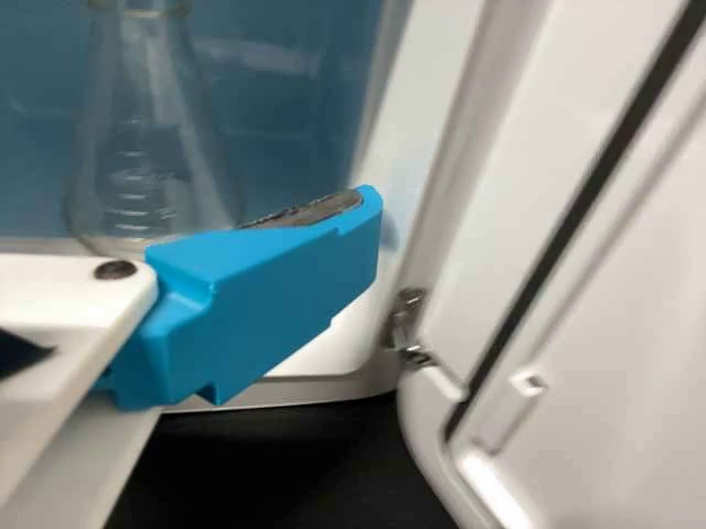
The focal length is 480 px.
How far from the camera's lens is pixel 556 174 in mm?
121

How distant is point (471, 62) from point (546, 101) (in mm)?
22

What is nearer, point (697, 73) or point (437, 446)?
point (697, 73)

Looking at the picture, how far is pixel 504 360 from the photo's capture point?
148 millimetres

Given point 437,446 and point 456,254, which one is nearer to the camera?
point 456,254

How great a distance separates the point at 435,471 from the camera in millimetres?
189

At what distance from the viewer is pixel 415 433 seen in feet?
0.645

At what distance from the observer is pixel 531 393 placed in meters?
0.143

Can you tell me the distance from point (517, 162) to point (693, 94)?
0.042 metres

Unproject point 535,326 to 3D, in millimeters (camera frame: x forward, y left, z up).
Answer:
(136, -53, -17)

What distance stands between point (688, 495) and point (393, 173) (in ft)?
0.418

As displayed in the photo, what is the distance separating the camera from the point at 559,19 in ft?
0.369

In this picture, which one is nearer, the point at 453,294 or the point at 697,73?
the point at 697,73

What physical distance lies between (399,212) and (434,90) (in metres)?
0.043

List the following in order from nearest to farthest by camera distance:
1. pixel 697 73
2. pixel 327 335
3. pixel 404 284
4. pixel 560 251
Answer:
pixel 697 73 < pixel 560 251 < pixel 404 284 < pixel 327 335

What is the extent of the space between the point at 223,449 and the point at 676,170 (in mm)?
183

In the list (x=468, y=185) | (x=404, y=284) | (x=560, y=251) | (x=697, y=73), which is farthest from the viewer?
(x=404, y=284)

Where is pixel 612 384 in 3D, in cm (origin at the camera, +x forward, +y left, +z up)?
(12.6, -6.8, -3.1)

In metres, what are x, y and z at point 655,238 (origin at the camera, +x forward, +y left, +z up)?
(0.109, -0.069, 0.006)

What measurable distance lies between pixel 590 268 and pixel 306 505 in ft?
0.452

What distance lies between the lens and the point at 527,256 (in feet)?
0.437

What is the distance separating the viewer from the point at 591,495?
139 millimetres

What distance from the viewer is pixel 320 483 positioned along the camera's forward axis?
195 millimetres
